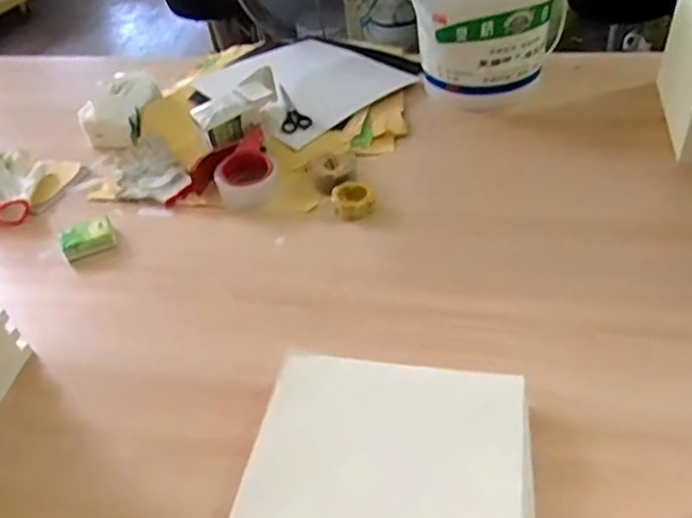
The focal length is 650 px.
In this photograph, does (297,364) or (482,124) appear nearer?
(297,364)

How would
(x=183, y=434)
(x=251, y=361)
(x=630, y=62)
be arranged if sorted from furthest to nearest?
(x=630, y=62) > (x=251, y=361) > (x=183, y=434)

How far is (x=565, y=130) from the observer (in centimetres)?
107.6

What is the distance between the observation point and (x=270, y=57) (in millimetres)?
1311

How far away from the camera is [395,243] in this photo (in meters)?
0.919

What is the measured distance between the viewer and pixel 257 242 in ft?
3.026

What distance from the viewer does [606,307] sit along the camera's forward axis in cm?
79.1

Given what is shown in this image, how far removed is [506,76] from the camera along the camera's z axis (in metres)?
1.112

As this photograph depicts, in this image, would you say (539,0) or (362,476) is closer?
(362,476)

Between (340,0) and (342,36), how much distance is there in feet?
0.254

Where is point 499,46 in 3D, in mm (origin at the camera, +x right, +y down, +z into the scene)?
(252, -348, 1071)

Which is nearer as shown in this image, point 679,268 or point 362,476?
point 362,476

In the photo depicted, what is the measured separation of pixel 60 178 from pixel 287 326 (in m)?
0.563

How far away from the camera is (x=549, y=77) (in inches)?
45.97

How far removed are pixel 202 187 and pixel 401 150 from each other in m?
0.326

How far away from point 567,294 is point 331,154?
16.66 inches

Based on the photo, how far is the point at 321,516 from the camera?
1.862 feet

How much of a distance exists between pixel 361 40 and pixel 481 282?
31.07 inches

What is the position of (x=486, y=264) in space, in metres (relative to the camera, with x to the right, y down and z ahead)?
(0.188, 0.008, 0.871)

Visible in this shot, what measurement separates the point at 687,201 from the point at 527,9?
1.291ft

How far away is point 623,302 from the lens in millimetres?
794

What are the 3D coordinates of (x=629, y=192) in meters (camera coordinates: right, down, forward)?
(0.401, -0.094, 0.922)

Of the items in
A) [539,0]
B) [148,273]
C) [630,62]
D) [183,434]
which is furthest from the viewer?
[630,62]
